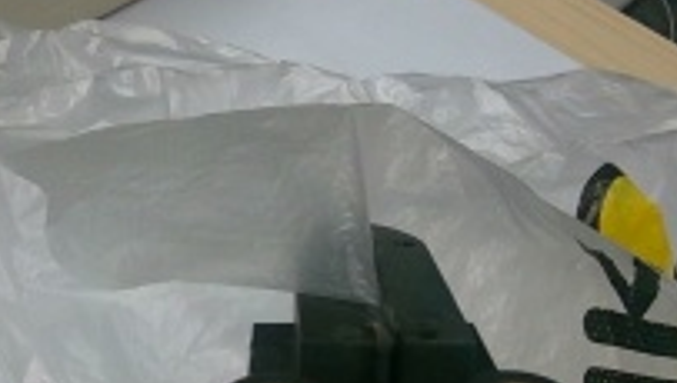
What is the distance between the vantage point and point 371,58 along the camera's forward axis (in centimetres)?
38.4

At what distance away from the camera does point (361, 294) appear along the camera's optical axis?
93mm

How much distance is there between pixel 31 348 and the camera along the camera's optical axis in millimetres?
241

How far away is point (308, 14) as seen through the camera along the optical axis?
396mm

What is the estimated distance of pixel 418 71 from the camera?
1.262ft

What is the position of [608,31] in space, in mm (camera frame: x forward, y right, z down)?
(468, 166, -98)

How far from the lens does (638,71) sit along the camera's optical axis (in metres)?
0.444

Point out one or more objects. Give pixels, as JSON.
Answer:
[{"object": "clear plastic bag", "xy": [135, 178]}]

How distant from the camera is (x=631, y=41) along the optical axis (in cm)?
46.6

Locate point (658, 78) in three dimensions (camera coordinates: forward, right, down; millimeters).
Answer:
(444, 187, -66)

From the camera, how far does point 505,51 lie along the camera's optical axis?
40.7cm
